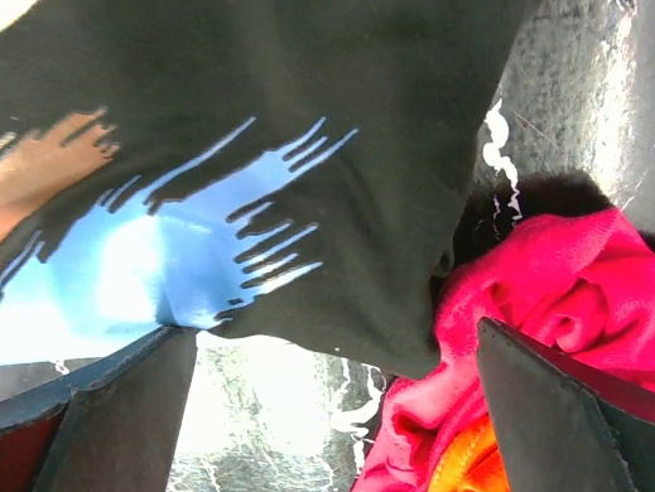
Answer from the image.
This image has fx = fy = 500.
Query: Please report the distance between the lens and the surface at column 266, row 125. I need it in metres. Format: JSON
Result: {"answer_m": 0.120}
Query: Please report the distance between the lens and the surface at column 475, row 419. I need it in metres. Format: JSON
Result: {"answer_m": 0.173}
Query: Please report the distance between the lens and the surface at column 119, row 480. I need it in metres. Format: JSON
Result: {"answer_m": 0.098}
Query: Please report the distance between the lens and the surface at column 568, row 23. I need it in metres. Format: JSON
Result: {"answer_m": 0.121}
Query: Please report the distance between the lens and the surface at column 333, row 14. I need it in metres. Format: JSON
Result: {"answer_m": 0.109}
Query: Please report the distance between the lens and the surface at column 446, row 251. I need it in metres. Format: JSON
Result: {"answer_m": 0.133}
